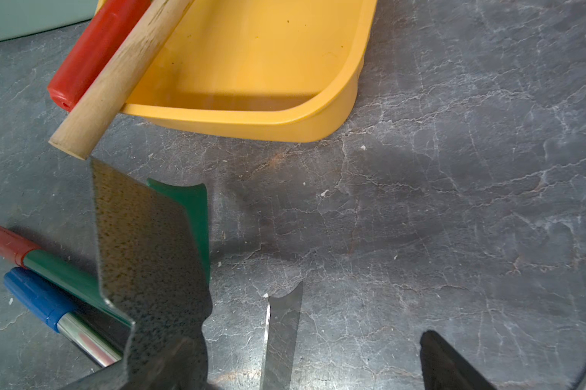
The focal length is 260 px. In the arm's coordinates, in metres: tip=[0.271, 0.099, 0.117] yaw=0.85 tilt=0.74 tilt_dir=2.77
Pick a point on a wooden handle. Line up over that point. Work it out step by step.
Wooden handle: at (79, 132)
Going straight down, the gripper lands at: (347, 314)
Gap right in the image: about -0.171 m
Gap up in the image: about 0.117 m
Image right, in the arm's axes = (cos(yaw), sin(yaw)) = (cos(0.85), sin(0.85)) = (0.660, 0.751)
Image up, in the arm's axes = (-sin(yaw), cos(yaw)) = (-0.751, 0.660)
Move = gap right * image right + gap up * image up = -0.171 * (0.660, 0.751) + 0.117 * (-0.751, 0.660) = (-0.201, -0.051) m
Goal = tip + move = (0.271, 0.099) + (-0.201, -0.051) = (0.070, 0.048) m
Distance to move = sqrt((-0.201)^2 + (-0.051)^2) = 0.207 m
Lined up before the move (within 0.02 m)? 0.207 >= 0.02, so no
